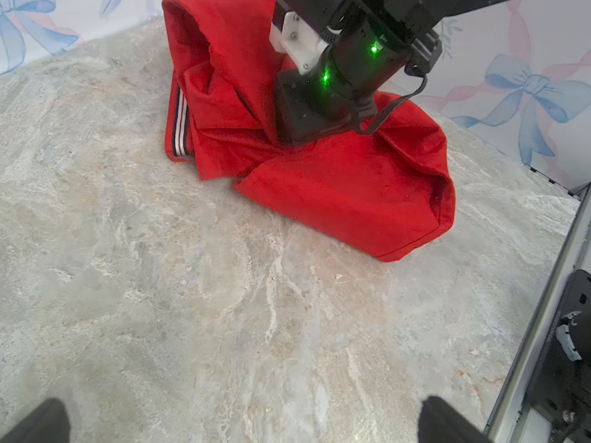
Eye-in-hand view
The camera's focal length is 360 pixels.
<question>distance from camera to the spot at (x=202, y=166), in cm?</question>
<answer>42.7 centimetres</answer>
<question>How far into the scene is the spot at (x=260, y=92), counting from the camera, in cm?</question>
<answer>39.5 centimetres</answer>
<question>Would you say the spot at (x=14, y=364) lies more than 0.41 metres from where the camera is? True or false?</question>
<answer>false</answer>
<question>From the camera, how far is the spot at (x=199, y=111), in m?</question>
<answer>0.403 metres</answer>
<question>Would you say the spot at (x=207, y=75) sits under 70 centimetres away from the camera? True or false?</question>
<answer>true</answer>
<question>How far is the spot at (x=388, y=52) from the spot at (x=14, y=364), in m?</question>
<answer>0.395 metres</answer>
